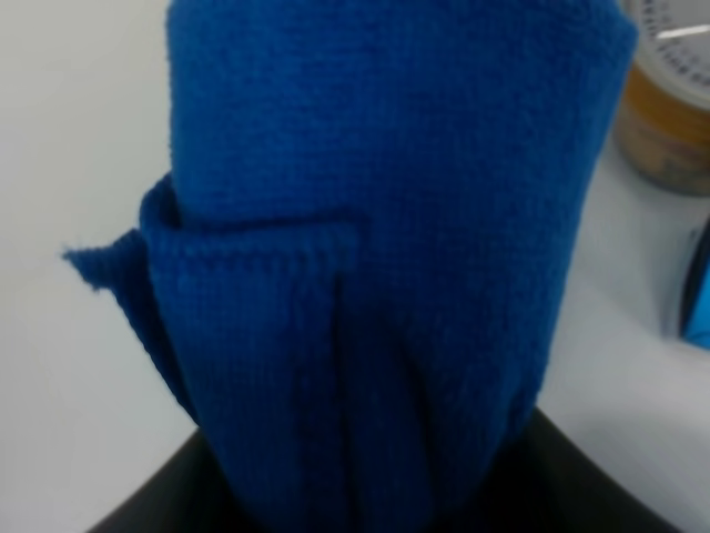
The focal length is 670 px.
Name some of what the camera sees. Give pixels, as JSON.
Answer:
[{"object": "cloth", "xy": [377, 257]}]

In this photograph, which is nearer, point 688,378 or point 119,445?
point 688,378

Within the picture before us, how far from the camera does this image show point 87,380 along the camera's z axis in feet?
0.942

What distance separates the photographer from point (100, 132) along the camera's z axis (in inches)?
11.85

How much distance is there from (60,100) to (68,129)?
15 mm

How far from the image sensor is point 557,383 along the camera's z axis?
22.6cm

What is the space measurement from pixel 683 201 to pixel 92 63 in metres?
0.252

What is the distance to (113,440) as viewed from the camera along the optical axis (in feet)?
0.916

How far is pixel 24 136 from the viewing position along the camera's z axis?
314 millimetres

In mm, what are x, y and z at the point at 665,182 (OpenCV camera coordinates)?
(101, -28, 218)

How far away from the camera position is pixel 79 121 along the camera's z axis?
12.03 inches

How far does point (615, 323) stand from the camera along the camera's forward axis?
22.2 centimetres

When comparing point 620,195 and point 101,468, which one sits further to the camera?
point 101,468

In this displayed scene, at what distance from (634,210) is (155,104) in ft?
0.653

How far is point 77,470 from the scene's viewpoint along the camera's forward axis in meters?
0.283

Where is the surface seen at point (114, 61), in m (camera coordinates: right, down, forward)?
(-0.107, -0.094, 0.303)

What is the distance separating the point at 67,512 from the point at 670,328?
0.803 ft
